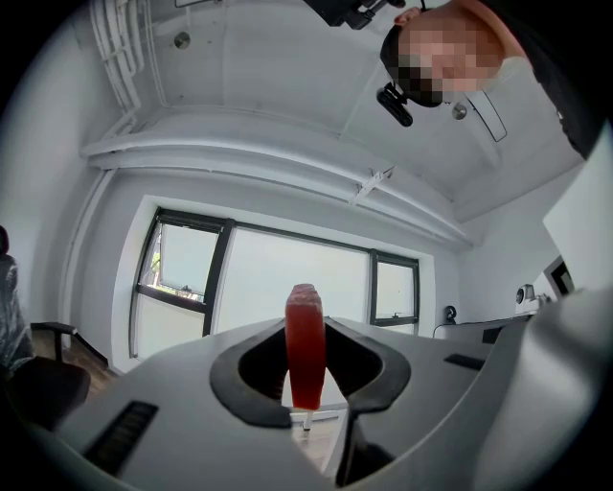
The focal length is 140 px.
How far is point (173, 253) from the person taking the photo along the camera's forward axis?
4.041 feet

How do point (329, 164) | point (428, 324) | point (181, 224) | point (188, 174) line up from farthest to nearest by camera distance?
1. point (428, 324)
2. point (181, 224)
3. point (188, 174)
4. point (329, 164)

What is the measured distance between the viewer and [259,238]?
1.441 metres

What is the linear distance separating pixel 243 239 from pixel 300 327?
1483 millimetres

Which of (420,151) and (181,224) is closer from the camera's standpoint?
(181,224)

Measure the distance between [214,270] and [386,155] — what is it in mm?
2576

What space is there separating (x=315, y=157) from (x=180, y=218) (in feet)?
4.718

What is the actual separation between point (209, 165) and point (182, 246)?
3.086 feet

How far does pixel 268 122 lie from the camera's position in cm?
137.7

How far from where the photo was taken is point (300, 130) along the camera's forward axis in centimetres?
146.2

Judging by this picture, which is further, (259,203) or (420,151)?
(420,151)

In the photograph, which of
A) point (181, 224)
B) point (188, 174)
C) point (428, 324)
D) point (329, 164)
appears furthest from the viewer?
point (428, 324)

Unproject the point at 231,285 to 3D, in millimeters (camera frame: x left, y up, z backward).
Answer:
(720, -371, -1266)

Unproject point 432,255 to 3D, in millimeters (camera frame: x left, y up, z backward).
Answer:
(-1711, -124, -1609)

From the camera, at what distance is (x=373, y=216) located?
141.6 cm

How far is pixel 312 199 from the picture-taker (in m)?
1.309

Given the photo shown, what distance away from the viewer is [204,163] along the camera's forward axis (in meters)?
0.855

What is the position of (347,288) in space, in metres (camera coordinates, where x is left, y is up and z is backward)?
(-0.451, -0.467, -1.552)

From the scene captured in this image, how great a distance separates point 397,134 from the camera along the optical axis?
1.392 metres

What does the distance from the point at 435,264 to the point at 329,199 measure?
172.0 cm

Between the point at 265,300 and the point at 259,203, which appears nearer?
the point at 259,203

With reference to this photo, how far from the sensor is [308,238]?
60.00 inches

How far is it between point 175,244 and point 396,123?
113.66 inches
